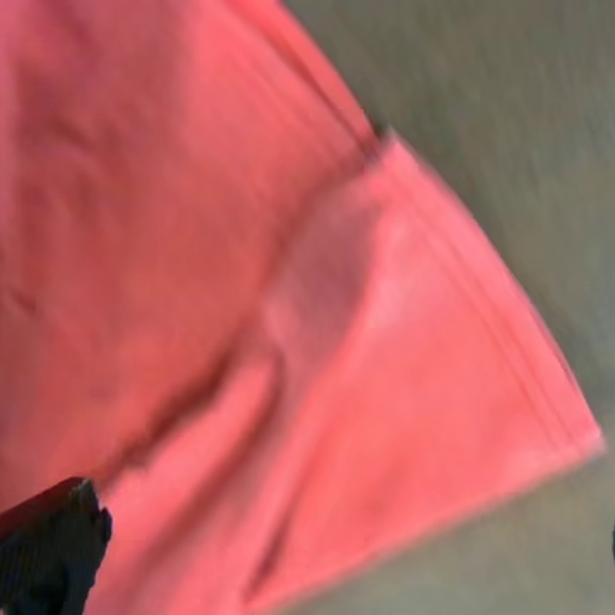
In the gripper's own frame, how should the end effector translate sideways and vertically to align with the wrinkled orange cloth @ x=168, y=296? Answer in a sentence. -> The alignment correction needed for the wrinkled orange cloth @ x=168, y=296 in the gripper frame is 82 millimetres left and 23 millimetres down.
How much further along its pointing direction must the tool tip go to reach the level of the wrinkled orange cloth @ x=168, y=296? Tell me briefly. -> About 143 millimetres along the axis.
